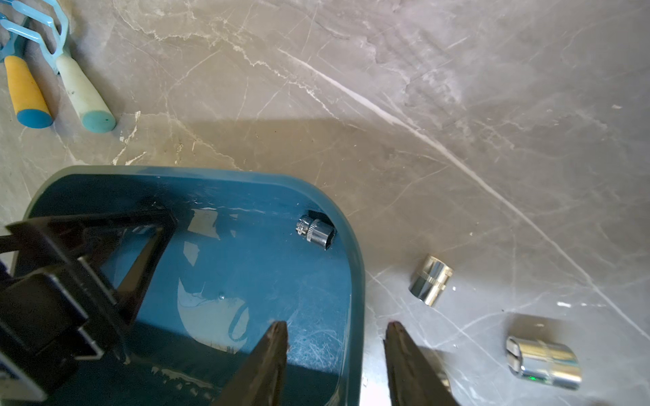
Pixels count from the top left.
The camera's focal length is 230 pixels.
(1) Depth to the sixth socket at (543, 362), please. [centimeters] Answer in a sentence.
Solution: The sixth socket at (543, 362) sits 12 centimeters from the camera.
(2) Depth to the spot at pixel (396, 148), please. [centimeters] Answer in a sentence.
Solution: The spot at pixel (396, 148) sits 17 centimeters from the camera.
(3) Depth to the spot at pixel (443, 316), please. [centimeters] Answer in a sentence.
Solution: The spot at pixel (443, 316) sits 15 centimeters from the camera.
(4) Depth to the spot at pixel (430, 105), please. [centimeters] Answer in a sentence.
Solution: The spot at pixel (430, 105) sits 16 centimeters from the camera.
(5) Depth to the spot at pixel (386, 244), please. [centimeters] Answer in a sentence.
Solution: The spot at pixel (386, 244) sits 16 centimeters from the camera.
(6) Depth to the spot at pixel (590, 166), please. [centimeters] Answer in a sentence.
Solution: The spot at pixel (590, 166) sits 14 centimeters from the camera.
